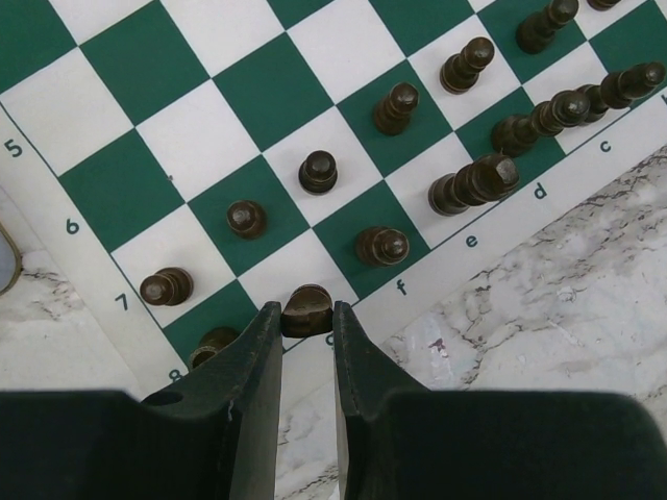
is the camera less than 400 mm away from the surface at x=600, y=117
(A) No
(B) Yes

(B) Yes

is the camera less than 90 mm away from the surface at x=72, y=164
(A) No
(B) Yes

(A) No

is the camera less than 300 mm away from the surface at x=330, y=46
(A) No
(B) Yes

(B) Yes

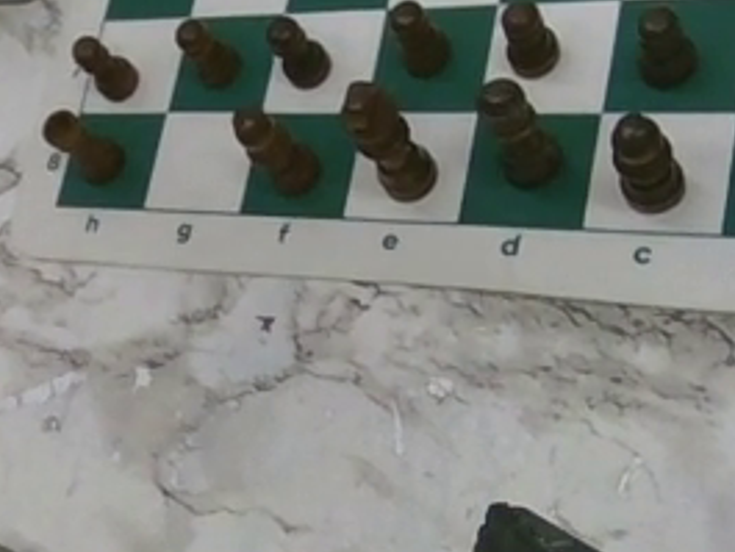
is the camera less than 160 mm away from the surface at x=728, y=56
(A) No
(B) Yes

(A) No

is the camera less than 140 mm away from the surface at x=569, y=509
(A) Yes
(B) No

(B) No

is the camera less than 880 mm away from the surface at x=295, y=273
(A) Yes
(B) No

(A) Yes

